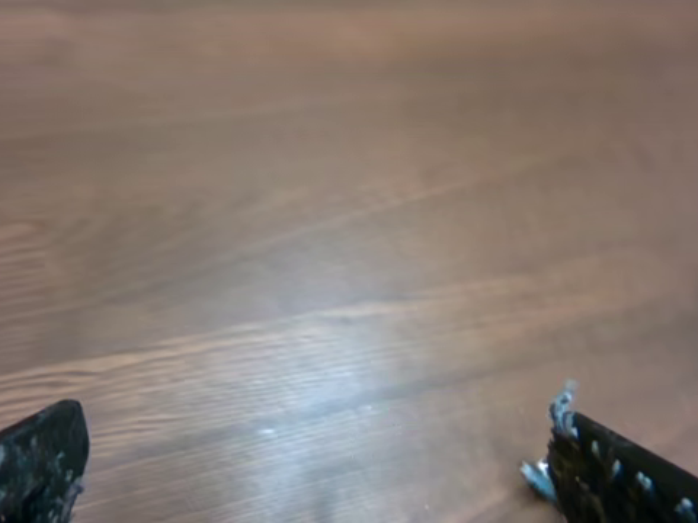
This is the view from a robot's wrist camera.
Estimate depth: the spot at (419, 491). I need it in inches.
13.8 in
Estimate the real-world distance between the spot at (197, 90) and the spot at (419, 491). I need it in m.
0.410 m
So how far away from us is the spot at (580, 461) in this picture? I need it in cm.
8.6 cm
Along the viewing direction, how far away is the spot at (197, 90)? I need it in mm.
460 mm
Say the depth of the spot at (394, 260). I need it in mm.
426 mm
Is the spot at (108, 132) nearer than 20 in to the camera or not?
yep
